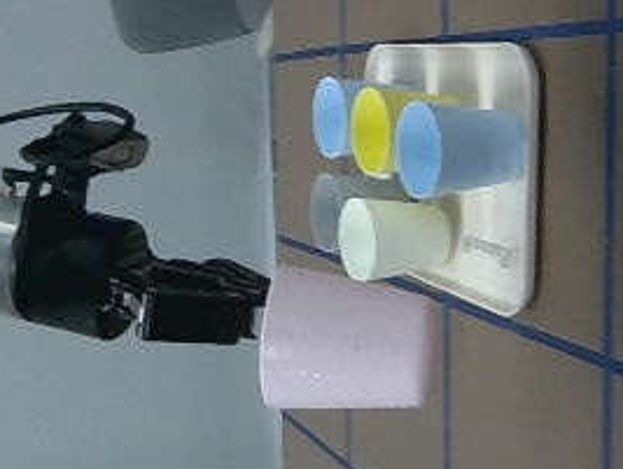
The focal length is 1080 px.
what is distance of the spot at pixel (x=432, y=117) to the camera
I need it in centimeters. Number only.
85.0

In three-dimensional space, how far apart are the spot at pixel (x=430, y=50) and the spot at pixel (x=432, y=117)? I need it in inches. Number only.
6.6

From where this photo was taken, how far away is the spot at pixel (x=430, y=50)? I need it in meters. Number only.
0.997

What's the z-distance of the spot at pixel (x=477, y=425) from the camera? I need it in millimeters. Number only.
978

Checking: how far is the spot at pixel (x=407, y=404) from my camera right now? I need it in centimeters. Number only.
60.1

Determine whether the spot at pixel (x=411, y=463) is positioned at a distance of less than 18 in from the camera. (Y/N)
N

